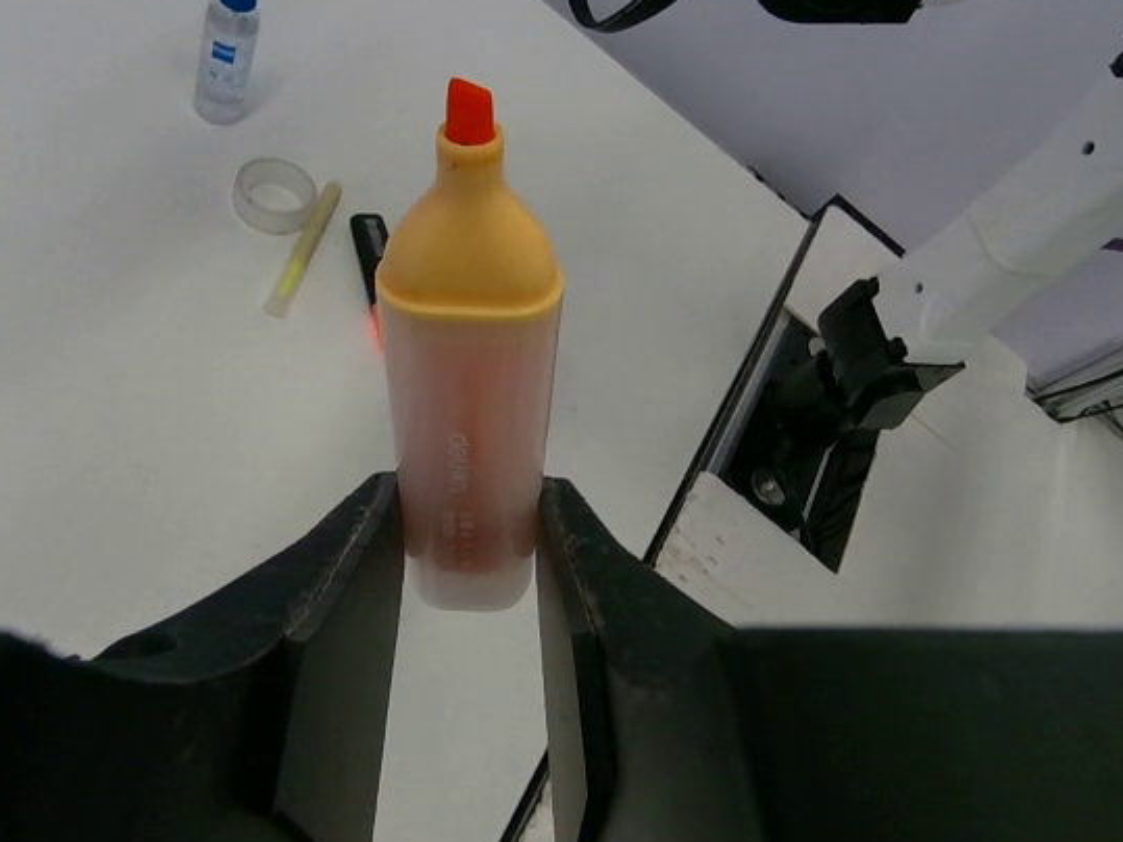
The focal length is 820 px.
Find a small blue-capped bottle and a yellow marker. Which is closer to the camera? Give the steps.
Small blue-capped bottle: at (230, 17), depth ≈ 48.6 cm
Yellow marker: at (323, 211), depth ≈ 55.0 cm
Compare the depths: 48.6 < 55.0
Closer to the camera: small blue-capped bottle
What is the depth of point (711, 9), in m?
0.765
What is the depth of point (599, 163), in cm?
70.4
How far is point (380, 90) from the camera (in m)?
0.635
